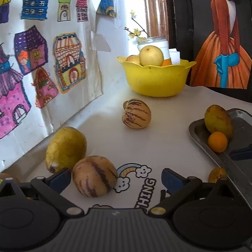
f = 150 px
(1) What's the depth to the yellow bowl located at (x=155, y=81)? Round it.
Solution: about 13 in
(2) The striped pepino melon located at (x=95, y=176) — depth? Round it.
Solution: about 5 in
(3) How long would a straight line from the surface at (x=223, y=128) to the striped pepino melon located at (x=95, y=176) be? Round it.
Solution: about 8 in
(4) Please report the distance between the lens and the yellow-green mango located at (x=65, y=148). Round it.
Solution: about 6 in
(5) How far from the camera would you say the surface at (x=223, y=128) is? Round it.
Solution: about 8 in
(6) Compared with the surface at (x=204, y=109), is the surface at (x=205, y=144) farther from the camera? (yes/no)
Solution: no
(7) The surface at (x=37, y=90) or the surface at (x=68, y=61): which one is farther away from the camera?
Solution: the surface at (x=68, y=61)
